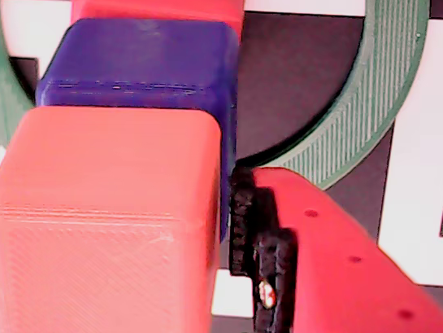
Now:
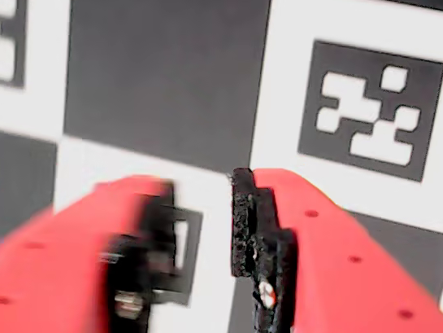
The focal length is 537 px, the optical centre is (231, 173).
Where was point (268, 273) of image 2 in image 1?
on the gripper
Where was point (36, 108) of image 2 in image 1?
out of view
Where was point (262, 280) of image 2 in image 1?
on the gripper
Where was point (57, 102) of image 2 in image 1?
out of view
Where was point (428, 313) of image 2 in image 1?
on the gripper
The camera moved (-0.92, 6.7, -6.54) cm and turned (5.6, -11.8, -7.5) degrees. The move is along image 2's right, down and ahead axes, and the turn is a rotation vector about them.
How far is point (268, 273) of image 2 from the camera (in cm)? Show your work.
Same point in image 1: it moves with the camera, so can't triangulate
Depth by eye ~ 9.8 cm
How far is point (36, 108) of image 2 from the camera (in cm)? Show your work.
Same point in image 1: out of view, so can't triangulate
Depth by eye ~ 28.7 cm
